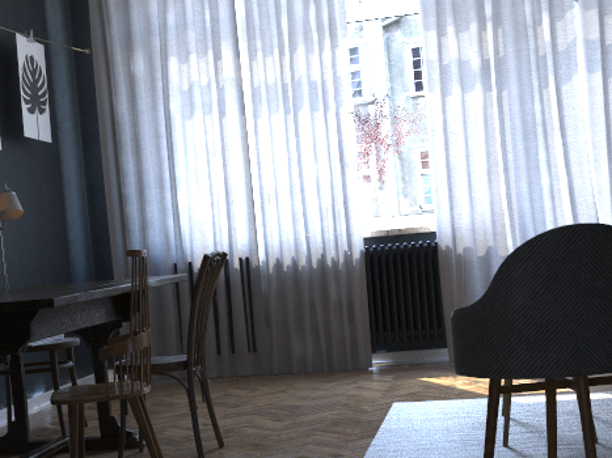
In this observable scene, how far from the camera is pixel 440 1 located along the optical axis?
6.95 metres

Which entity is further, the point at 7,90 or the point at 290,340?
the point at 290,340

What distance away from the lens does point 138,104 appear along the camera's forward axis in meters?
7.32

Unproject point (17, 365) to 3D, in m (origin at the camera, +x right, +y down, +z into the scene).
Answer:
(-1.26, 0.60, 4.99)

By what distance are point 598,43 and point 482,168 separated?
0.93 m

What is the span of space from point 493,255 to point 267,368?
1.52m

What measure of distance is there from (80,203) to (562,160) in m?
2.98

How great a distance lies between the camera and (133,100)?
7.29 m

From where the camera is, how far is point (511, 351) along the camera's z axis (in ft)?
11.7

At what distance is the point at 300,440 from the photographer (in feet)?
15.7

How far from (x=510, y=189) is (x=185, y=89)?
205cm

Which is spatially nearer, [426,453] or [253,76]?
[426,453]

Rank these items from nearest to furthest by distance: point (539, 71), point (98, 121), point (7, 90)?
point (7, 90)
point (539, 71)
point (98, 121)

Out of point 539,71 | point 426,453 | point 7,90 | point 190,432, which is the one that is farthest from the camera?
point 539,71

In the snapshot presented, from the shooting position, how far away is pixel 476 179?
6.93 m

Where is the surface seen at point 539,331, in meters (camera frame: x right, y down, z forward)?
(0.69, 0.31, 3.53)

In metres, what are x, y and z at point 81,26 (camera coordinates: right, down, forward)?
(-1.45, -1.31, 7.52)

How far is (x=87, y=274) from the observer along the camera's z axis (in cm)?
742

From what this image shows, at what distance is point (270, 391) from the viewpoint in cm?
638

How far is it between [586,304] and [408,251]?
356 cm

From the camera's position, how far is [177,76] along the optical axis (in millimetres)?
7274

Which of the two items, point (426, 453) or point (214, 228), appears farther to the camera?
point (214, 228)

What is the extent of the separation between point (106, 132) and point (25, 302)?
3923 millimetres
